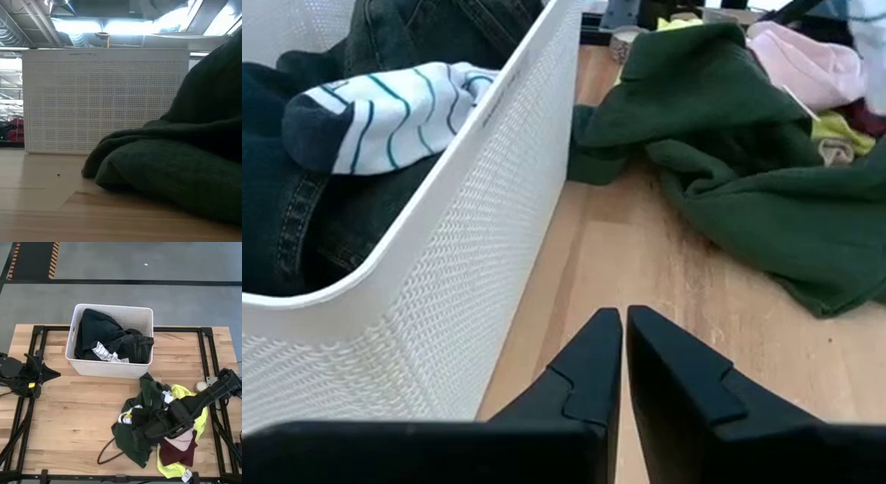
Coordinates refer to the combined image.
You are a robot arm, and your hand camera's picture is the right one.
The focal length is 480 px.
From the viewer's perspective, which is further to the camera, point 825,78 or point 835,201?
point 825,78

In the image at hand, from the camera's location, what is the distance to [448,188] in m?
0.20

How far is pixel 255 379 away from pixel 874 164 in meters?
0.47

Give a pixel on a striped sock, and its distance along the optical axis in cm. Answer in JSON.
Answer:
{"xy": [388, 112], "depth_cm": 24.1}

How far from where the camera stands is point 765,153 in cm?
45.9

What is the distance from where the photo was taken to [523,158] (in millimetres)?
311

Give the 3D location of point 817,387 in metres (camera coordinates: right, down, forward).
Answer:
(0.189, 0.108, 0.351)

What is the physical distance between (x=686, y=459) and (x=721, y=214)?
382 mm

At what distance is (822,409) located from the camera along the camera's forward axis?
33.9 cm

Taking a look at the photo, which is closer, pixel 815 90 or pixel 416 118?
pixel 416 118

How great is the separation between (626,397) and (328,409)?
201 mm

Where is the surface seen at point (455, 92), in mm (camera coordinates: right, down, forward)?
(-60, -82, 266)

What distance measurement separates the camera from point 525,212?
13.89 inches

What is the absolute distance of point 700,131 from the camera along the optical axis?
0.46 meters

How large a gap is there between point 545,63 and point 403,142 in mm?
112

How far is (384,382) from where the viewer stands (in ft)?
0.64

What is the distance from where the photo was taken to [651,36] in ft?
1.47

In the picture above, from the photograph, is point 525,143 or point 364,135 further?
point 525,143
